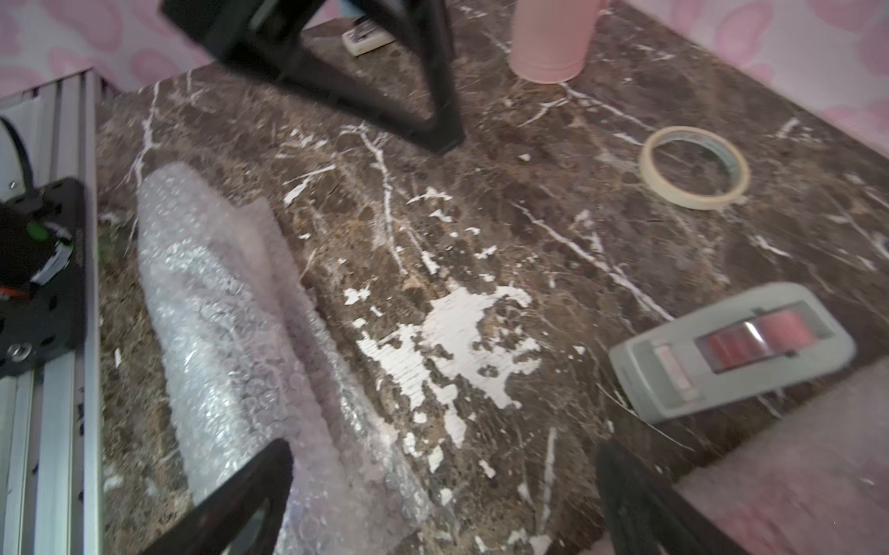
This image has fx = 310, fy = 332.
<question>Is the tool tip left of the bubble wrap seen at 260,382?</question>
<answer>no</answer>
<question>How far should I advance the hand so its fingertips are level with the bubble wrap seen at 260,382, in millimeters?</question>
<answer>About 73 mm along the axis.</answer>
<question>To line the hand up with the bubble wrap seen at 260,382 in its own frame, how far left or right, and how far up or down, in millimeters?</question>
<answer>You'd move 107 mm left and 44 mm down.</answer>
